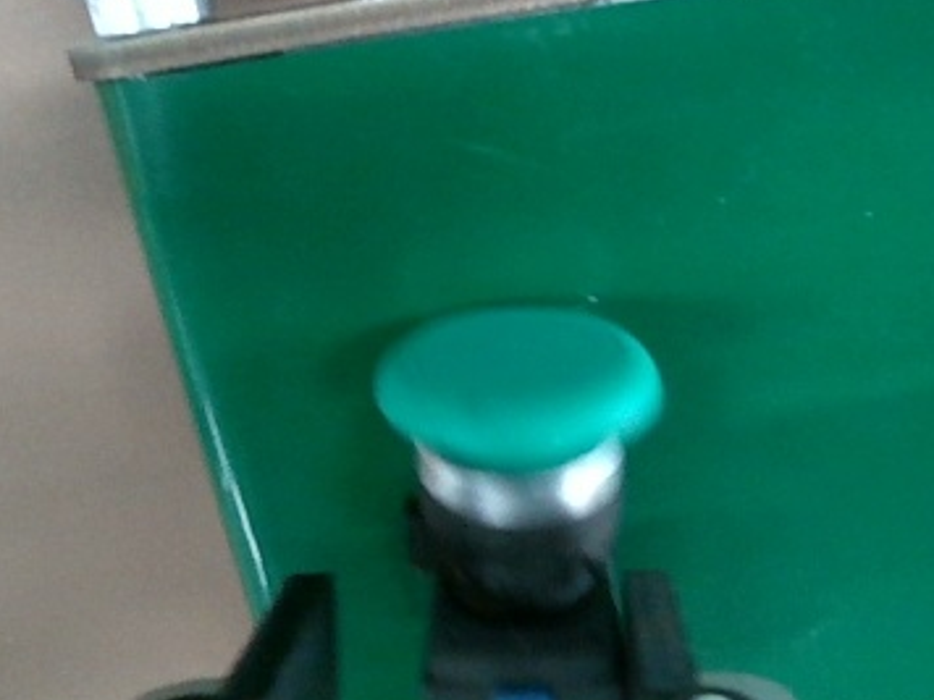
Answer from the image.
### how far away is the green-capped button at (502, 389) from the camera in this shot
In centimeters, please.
14.3cm

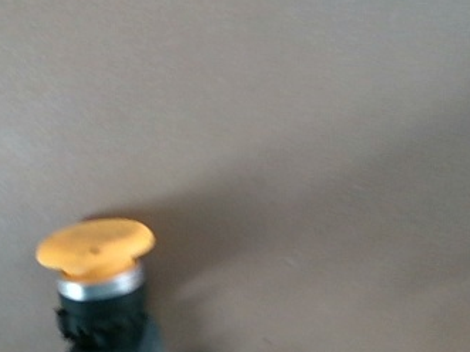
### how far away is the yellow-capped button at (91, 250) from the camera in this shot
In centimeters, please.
18.0cm

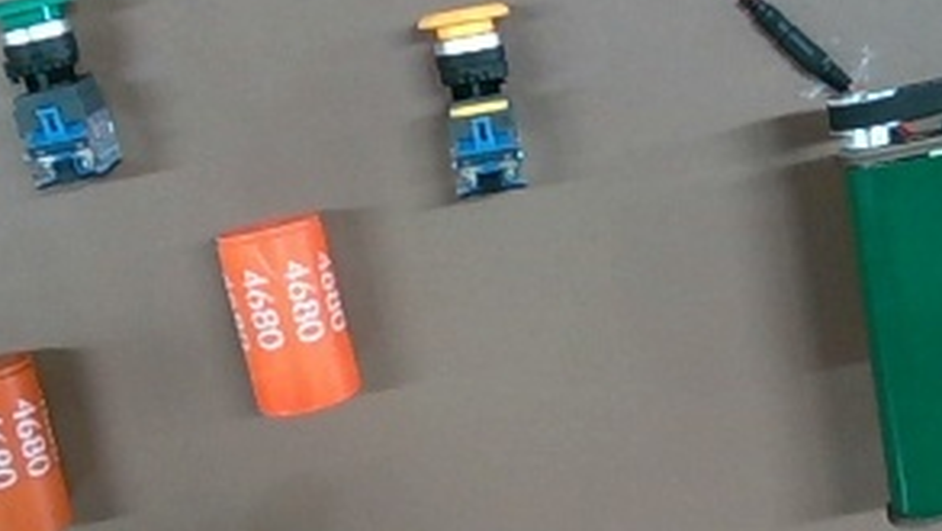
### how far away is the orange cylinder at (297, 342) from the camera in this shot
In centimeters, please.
52.5cm

